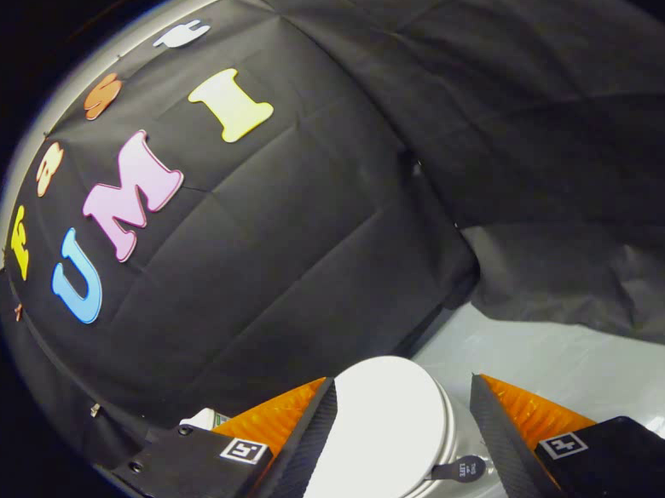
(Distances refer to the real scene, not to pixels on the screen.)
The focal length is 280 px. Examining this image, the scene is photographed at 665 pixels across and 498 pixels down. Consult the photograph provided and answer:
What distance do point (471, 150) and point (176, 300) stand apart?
2.868ft

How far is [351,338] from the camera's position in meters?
0.796

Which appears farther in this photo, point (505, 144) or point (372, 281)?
point (372, 281)

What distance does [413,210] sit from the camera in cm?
74.6

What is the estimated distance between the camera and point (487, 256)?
778mm

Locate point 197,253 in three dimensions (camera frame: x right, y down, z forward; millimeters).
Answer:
(-363, 5, 682)

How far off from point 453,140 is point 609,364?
708mm

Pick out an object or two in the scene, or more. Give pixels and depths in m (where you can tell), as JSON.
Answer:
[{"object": "pale grey floor", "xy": [602, 371], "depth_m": 0.330}, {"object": "white toilet lid", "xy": [380, 430]}]

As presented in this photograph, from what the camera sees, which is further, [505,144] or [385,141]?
[385,141]

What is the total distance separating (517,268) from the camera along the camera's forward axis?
683 mm

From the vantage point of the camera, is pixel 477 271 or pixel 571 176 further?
pixel 477 271

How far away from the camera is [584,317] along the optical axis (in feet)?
1.553

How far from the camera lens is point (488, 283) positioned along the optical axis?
81.0 centimetres

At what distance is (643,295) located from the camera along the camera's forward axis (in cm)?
30.9

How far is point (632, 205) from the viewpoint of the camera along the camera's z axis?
0.277m

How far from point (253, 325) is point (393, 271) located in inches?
17.14

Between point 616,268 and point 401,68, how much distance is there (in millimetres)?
734

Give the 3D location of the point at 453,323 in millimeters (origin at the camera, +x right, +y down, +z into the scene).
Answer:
(427, 312, 905)
